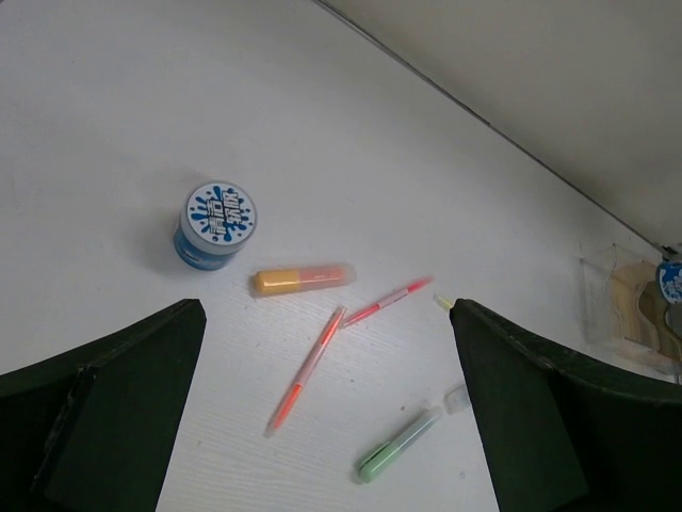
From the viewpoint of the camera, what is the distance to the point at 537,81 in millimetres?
644

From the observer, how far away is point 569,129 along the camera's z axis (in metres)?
0.702

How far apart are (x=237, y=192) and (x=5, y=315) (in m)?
0.206

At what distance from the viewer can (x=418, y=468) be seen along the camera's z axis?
453 millimetres

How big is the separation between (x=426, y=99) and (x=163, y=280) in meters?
0.484

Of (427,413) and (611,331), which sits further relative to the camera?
(611,331)

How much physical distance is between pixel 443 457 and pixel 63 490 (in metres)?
0.465

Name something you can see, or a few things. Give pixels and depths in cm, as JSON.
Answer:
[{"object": "orange pen", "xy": [307, 367], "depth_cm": 42.7}, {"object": "red pen", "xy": [389, 300], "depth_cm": 49.8}, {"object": "green marker", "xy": [396, 446], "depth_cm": 43.7}, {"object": "orange marker", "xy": [303, 278], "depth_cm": 44.3}]

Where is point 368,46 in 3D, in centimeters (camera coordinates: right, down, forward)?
(3.7, -32.6, 62.7)

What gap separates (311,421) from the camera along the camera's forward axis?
0.413m

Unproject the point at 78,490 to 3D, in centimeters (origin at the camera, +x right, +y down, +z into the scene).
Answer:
(-5.2, 4.4, 8.0)

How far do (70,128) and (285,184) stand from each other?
21.4cm

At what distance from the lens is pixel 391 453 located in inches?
16.94

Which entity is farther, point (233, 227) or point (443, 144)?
point (443, 144)

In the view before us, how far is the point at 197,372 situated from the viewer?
37.8cm

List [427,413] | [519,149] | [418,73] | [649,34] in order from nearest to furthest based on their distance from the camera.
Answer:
[427,413]
[649,34]
[418,73]
[519,149]

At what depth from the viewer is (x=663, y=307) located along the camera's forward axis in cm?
71.0

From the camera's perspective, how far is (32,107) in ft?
1.247
